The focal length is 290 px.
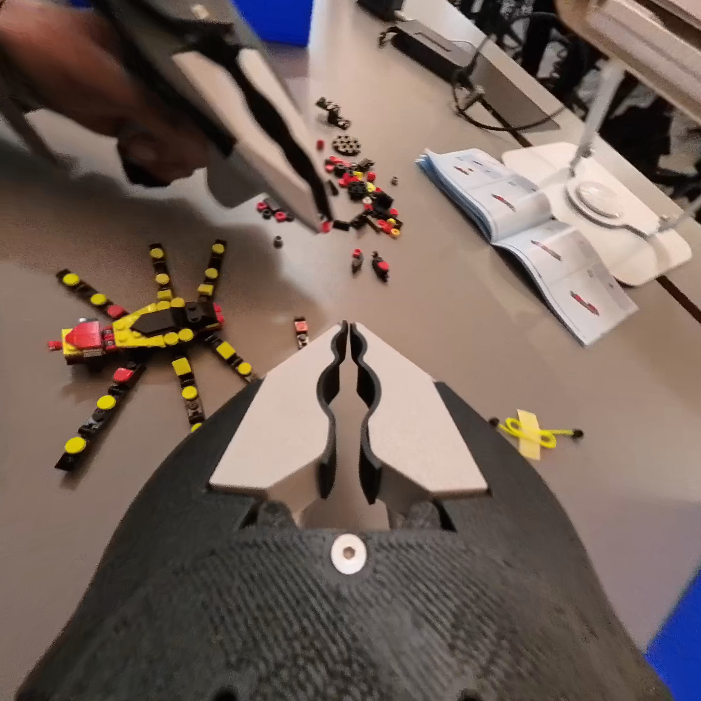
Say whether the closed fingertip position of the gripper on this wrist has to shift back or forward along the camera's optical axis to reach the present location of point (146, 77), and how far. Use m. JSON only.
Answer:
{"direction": "back", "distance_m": 0.019}

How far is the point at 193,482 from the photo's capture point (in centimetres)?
6.5

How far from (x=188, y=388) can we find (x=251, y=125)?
15.2 centimetres

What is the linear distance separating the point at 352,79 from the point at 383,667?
0.537m

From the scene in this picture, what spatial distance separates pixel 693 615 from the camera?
0.173m

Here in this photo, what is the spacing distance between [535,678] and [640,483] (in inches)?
10.56

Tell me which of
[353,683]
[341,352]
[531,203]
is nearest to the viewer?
[353,683]

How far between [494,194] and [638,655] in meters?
0.363

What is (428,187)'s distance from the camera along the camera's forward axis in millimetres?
323

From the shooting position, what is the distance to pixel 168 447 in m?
0.170

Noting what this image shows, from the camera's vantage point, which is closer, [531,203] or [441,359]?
[441,359]

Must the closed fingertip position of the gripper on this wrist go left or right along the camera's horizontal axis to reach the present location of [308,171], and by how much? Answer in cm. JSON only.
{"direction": "left", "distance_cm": 2.7}

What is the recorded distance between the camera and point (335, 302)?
236 millimetres

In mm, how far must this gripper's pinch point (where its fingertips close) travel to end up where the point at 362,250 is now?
137

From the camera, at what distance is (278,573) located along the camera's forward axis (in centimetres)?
4.7

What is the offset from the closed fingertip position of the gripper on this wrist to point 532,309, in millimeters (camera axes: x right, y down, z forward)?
(169, -24, 122)

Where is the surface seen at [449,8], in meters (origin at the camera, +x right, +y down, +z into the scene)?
(0.198, -0.682, 0.586)

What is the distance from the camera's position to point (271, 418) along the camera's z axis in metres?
0.081

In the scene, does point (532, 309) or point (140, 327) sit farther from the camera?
point (532, 309)

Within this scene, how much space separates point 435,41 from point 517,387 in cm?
54.4

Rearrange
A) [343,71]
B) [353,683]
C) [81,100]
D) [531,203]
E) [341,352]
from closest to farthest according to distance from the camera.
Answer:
[353,683] < [341,352] < [81,100] < [531,203] < [343,71]

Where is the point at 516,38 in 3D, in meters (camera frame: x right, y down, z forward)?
(1.141, -2.144, 2.022)

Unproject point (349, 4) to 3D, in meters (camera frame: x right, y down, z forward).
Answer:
(-0.002, -0.584, 0.497)

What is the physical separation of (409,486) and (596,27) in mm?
408

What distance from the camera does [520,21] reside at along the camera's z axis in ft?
6.524

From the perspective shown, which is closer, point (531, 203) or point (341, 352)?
point (341, 352)

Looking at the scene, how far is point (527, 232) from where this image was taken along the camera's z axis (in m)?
0.315
